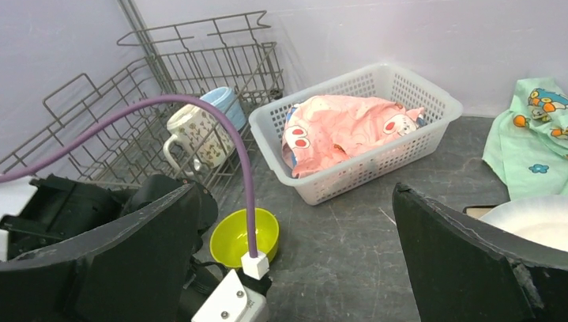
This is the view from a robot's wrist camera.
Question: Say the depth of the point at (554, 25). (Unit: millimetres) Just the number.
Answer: 558

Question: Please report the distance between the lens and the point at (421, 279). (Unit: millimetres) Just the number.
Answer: 115

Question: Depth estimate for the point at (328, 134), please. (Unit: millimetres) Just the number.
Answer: 672

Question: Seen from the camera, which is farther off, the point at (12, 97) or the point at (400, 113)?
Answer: point at (12, 97)

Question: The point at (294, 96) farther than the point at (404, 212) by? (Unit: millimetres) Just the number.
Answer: 597

